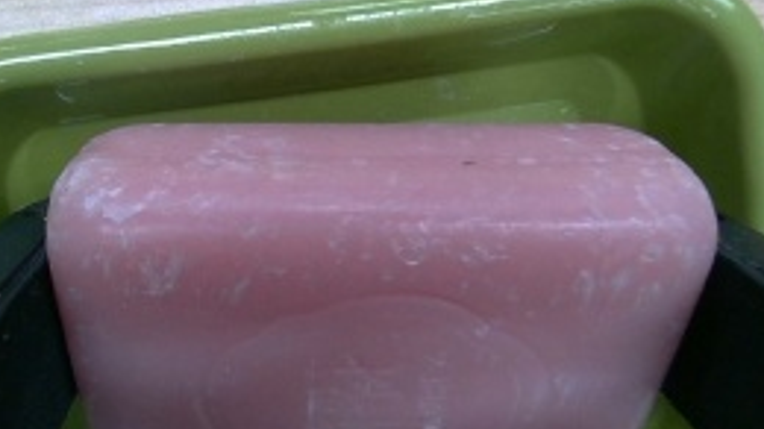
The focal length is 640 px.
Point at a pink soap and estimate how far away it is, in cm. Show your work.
Location: (377, 304)
Endpoints: (63, 314), (689, 314)
Size in the image = 689 − 63 = 626 px
Real size ≈ 7.5 cm
Distance = focal length × real size / size in the image = 640 × 7.5 / 626 = 7.7 cm
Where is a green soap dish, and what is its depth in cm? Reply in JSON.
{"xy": [606, 42], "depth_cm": 10.5}
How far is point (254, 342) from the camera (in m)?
0.075
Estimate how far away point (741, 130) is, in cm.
9.5
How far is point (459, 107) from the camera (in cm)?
11.5
